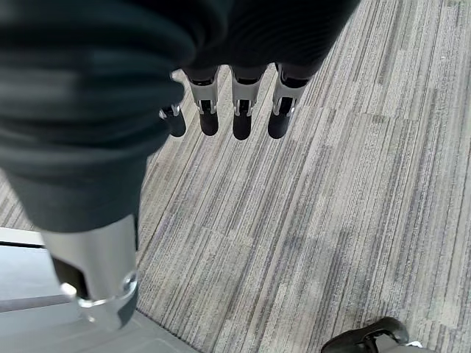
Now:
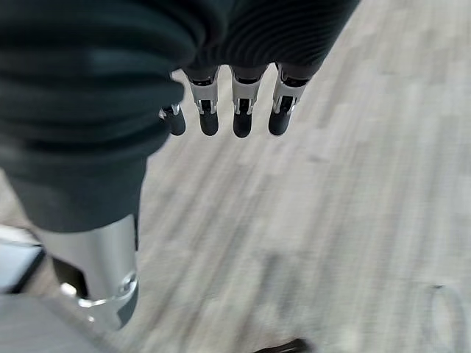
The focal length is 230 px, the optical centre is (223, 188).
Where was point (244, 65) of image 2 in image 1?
on the gripper
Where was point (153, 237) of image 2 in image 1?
[211, 228]
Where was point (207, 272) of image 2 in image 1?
[271, 257]
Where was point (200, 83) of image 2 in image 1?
on the gripper
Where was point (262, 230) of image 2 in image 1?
[324, 207]
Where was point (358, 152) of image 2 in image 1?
[425, 104]
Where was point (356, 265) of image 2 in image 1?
[442, 231]
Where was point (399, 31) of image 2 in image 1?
out of view
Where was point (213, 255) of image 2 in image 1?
[275, 240]
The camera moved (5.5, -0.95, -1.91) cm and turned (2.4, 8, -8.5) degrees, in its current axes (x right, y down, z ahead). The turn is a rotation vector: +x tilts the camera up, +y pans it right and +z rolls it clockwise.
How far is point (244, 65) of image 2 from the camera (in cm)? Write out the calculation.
In image 1: it moves with the camera, so can't triangulate
Depth ≈ 8.9 cm
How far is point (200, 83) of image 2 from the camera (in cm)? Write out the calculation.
In image 1: it moves with the camera, so can't triangulate
Depth ≈ 12.6 cm
